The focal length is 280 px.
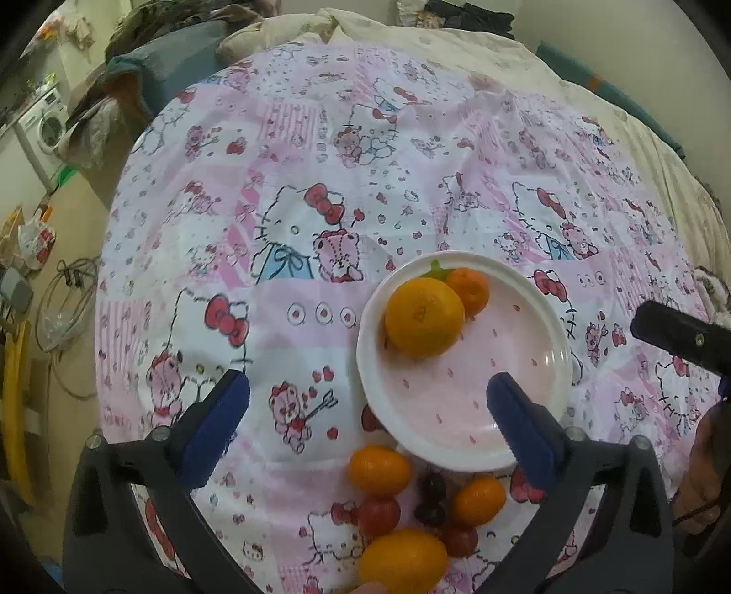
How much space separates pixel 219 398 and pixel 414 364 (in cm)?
17.4

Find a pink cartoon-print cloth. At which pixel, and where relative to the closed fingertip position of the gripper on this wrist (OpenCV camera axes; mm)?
(283, 228), offset (-81, -98, 131)

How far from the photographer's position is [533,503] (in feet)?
0.526

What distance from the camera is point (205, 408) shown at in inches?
2.99

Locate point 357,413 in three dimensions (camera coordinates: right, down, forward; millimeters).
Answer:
(-8, 89, 196)

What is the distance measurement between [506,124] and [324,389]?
20.21 inches

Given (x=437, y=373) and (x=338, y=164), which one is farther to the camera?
(x=338, y=164)

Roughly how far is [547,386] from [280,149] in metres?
0.409

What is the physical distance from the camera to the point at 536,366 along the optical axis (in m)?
0.228

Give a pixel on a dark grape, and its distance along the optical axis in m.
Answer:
(431, 485), 0.168 m

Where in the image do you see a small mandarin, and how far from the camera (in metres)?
(468,289), 0.235 metres

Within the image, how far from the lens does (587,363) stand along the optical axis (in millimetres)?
234

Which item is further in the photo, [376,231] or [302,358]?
[376,231]

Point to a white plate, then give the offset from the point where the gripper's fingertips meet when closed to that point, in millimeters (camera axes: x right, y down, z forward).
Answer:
(479, 366), offset (101, 31, 102)

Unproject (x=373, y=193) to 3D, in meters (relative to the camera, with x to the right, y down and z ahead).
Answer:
(0.007, -0.110, 0.295)

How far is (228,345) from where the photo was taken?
0.197 metres

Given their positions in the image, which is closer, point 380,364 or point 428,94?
point 380,364

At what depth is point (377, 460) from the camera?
162 millimetres

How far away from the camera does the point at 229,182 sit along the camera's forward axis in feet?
0.932

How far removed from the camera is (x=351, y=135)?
1.175 feet

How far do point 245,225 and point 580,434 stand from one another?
0.298 meters
